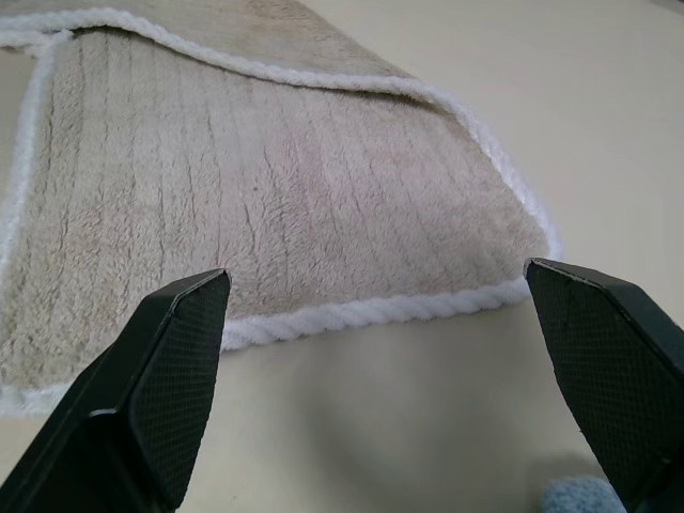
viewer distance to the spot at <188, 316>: 0.076 metres
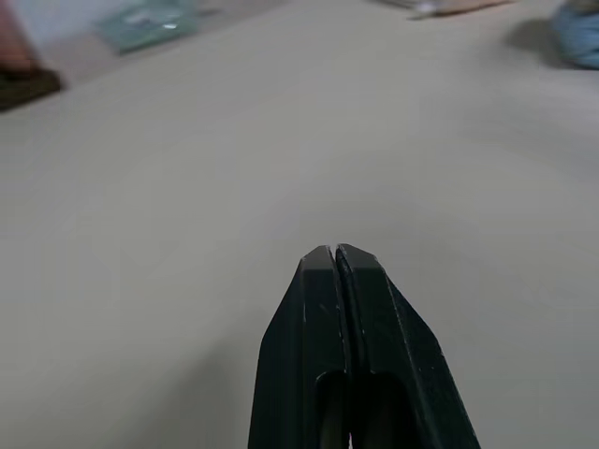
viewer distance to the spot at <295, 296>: 0.072 metres
